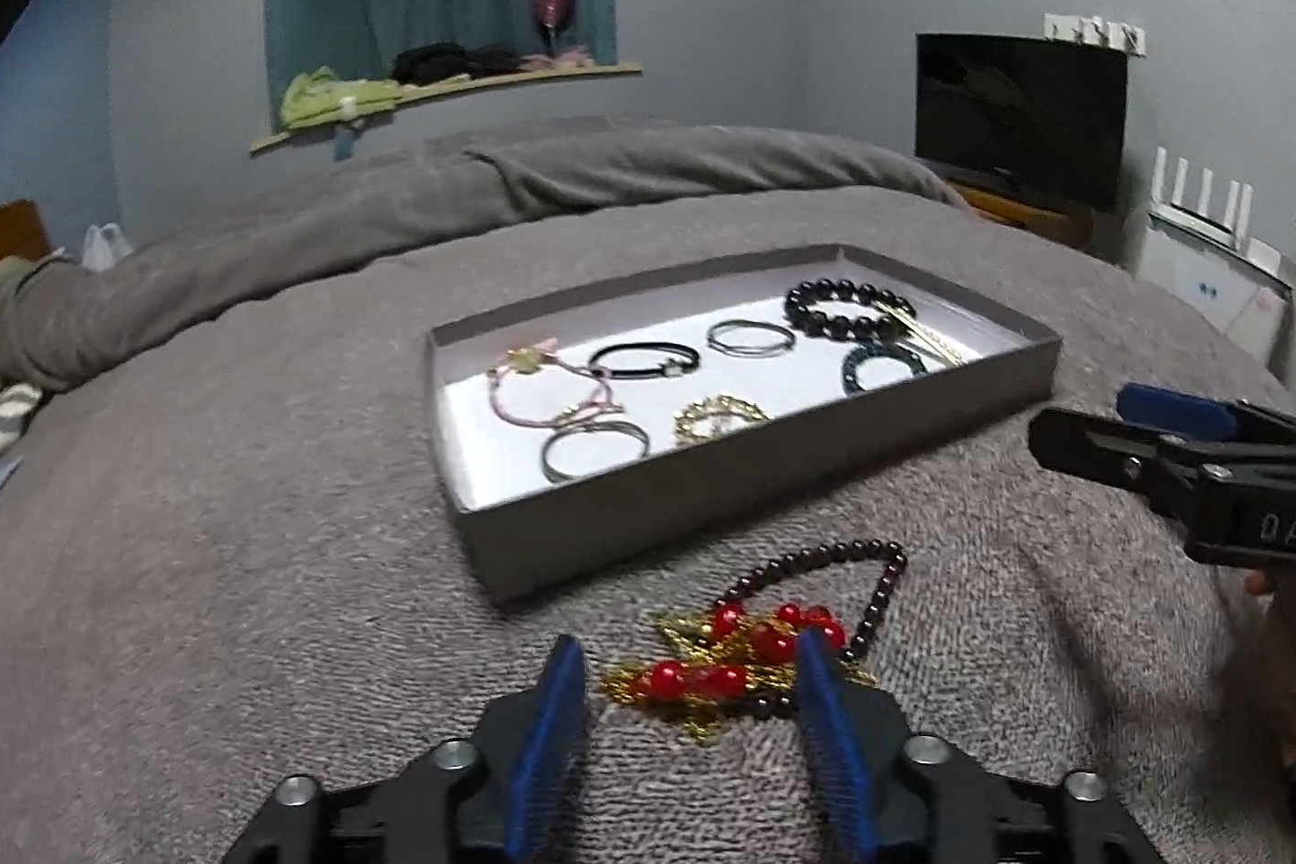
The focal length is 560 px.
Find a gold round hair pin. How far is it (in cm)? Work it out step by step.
Location: (710, 417)
Edges: (673, 430), (753, 404)
Size in the image = sqrt((753 - 673)^2 + (430 - 404)^2) = 84 px
True size: about 3.8 cm
Depth = focal length * true size / size in the image = 560 * 3.8 / 84 = 25.3 cm
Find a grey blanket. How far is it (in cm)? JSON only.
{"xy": [220, 586], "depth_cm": 17.7}
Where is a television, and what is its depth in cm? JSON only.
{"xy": [1027, 119], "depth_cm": 100.9}
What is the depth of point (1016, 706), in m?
0.129
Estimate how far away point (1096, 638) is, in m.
0.146
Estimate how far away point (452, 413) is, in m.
0.260
